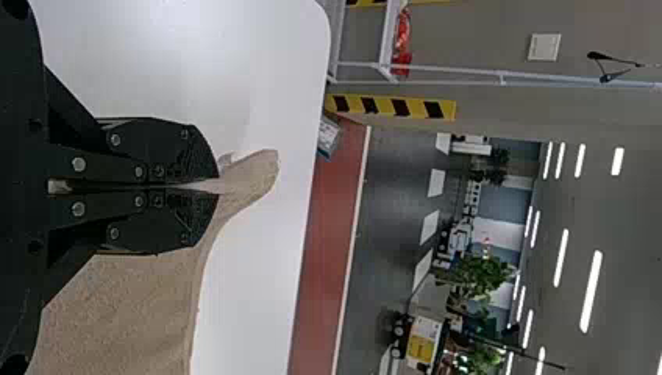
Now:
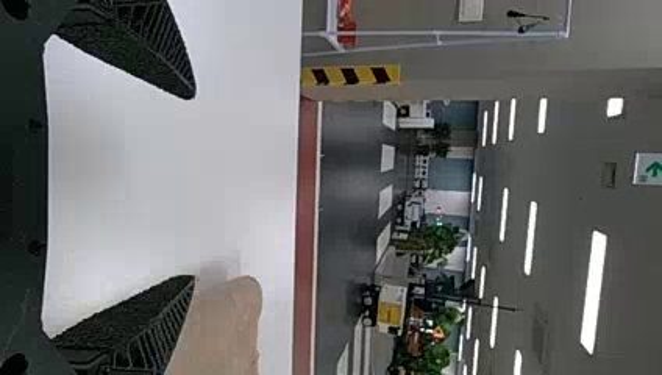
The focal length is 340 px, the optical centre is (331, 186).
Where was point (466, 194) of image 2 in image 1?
[519, 227]
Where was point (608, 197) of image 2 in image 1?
out of view
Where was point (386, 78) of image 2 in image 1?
[439, 114]
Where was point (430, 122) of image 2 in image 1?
[486, 149]
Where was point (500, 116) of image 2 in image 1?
[567, 151]
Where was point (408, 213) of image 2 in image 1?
[453, 241]
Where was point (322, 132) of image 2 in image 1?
[368, 156]
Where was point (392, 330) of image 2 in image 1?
[421, 367]
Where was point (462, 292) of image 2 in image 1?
[504, 338]
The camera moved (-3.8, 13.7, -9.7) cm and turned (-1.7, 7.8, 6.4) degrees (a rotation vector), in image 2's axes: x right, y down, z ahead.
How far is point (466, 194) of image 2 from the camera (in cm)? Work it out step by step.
Same point in image 1: (519, 227)
Lens distortion: small
Without the rotation = (519, 227) rotated by (1.7, -7.8, -6.4) degrees = (465, 197)
Shift in y = 197 − 194 = 3 px, too small to triangulate
Depth by eye ≈ 1312.2 cm
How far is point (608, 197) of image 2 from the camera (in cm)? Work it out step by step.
Same point in image 1: out of view, so can't triangulate
Depth by eye ≈ 336.0 cm
